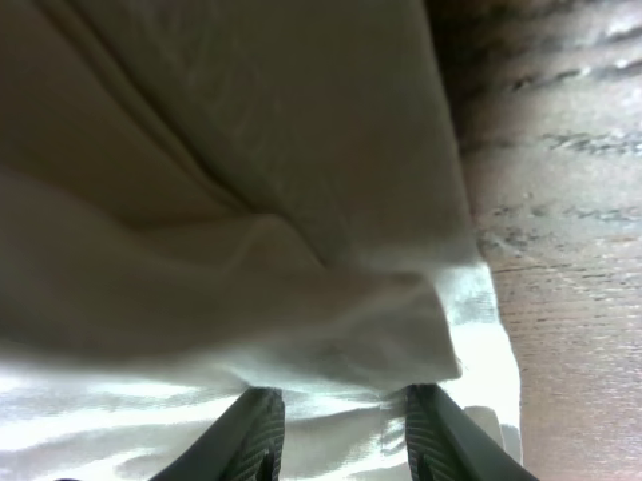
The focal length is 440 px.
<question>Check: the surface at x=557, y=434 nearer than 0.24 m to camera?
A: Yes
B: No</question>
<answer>A: Yes</answer>
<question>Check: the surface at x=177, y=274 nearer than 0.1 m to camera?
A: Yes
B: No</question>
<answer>A: Yes</answer>
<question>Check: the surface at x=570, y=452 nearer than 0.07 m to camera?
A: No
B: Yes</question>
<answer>A: No</answer>
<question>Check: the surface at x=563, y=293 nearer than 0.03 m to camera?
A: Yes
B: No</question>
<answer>B: No</answer>
